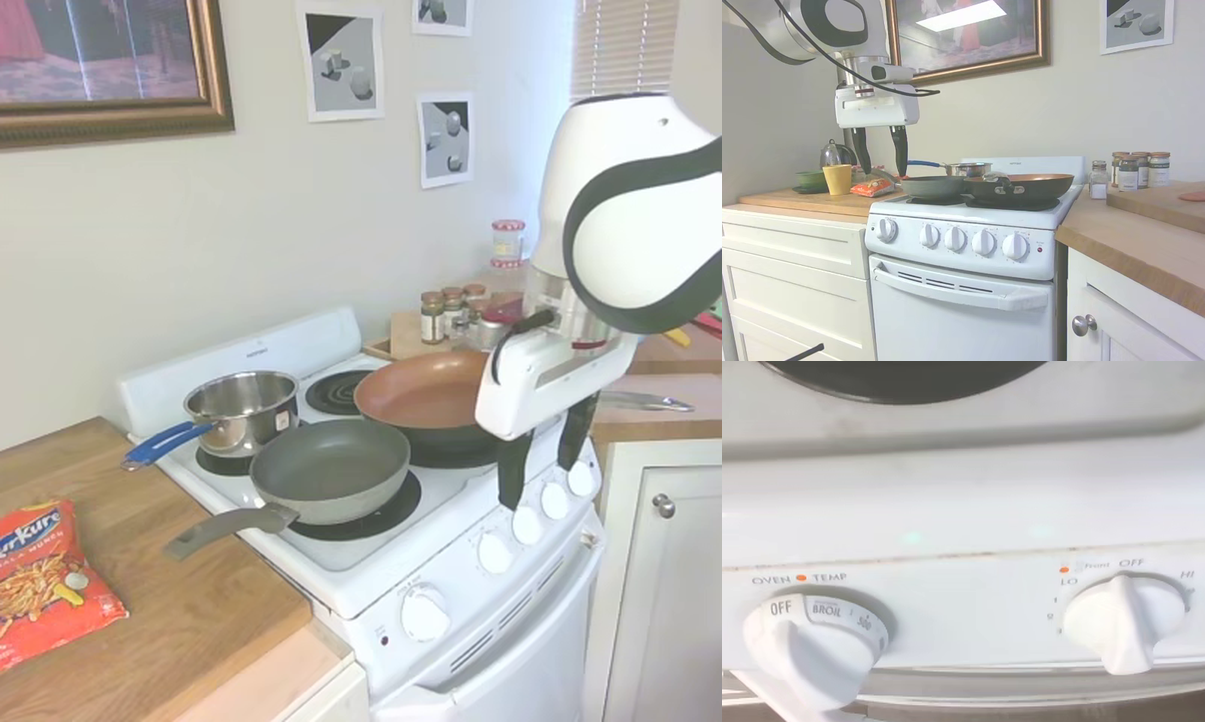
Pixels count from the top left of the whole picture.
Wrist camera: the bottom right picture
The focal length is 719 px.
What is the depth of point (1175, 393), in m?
0.27
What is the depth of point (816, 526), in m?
0.27
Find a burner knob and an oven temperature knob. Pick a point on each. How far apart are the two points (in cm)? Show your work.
Burner knob: at (1124, 622), depth ≈ 28.9 cm
Oven temperature knob: at (813, 650), depth ≈ 29.2 cm
Difference across the image ≈ 12.5 cm
Depth difference = 29.2 - 28.9 = 0.3 cm
Total distance = sqrt(difference across the image^2 + depth difference^2) = sqrt(12.5^2 + 0.3^2) = 12.5 cm
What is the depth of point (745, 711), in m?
1.20
